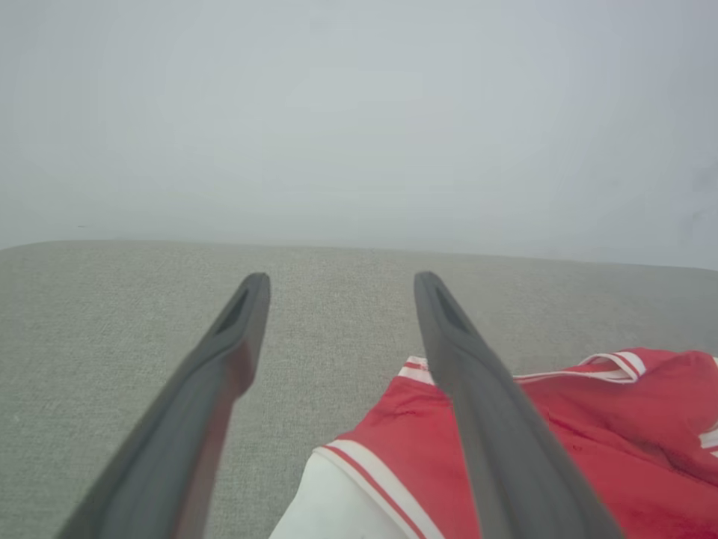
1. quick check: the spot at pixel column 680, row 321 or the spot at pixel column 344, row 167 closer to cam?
The spot at pixel column 680, row 321
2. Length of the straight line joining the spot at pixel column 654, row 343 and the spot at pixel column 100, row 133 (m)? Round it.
0.73 m
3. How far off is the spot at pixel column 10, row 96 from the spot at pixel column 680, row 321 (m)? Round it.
0.89 m
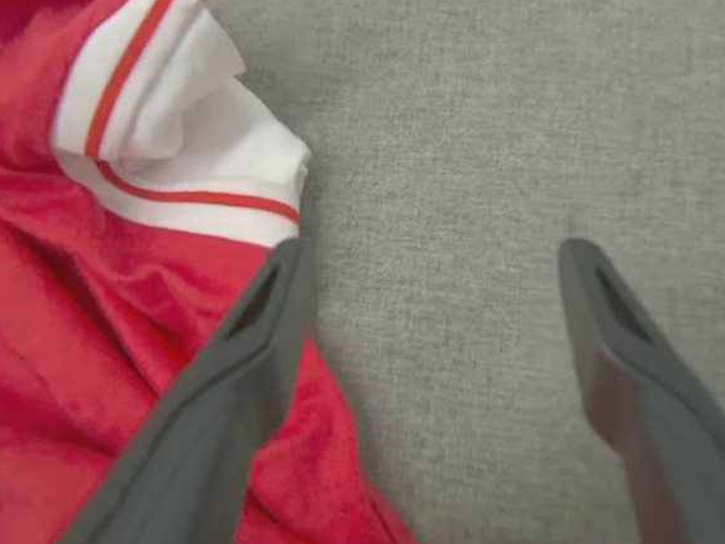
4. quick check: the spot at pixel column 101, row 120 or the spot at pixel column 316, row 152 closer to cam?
The spot at pixel column 101, row 120
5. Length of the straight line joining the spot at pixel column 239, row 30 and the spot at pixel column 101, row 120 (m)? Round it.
0.08 m
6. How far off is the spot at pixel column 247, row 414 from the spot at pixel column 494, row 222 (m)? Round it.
0.10 m
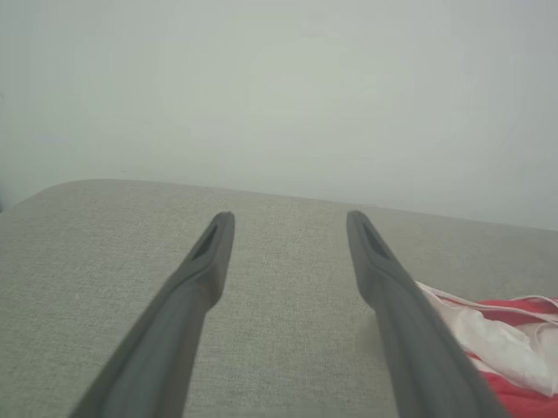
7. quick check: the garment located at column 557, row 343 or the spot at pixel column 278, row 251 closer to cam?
The garment located at column 557, row 343
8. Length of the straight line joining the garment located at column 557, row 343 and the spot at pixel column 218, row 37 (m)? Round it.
0.61 m
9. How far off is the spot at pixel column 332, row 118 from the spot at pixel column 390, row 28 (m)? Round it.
0.19 m
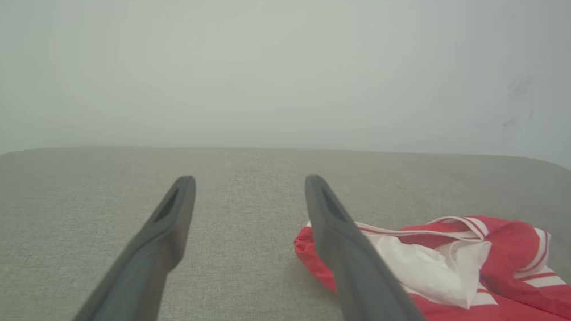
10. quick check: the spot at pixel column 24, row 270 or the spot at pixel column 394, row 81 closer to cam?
The spot at pixel column 24, row 270
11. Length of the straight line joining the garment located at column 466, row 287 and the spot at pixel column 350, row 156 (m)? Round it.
0.28 m
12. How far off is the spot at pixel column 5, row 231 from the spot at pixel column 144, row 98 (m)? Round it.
0.37 m
